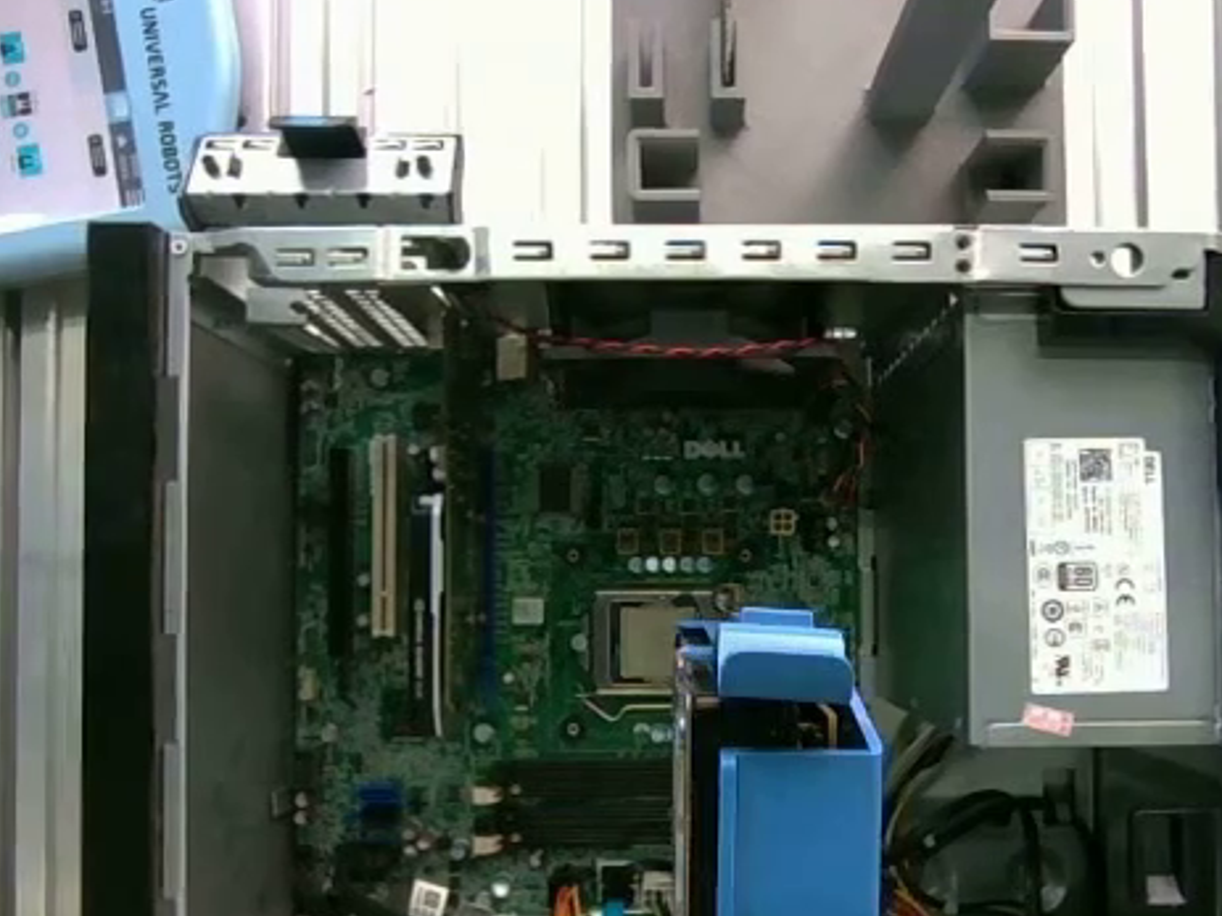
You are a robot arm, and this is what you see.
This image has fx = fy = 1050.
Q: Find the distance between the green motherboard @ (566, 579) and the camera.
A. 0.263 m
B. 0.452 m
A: B.
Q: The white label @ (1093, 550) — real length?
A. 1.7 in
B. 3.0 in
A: B.
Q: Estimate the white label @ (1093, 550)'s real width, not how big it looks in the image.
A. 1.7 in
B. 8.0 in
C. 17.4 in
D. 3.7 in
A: A.
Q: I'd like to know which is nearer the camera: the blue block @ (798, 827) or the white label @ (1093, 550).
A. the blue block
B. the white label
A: A.
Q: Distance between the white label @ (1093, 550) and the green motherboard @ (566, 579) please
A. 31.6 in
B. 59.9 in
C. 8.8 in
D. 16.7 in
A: C.
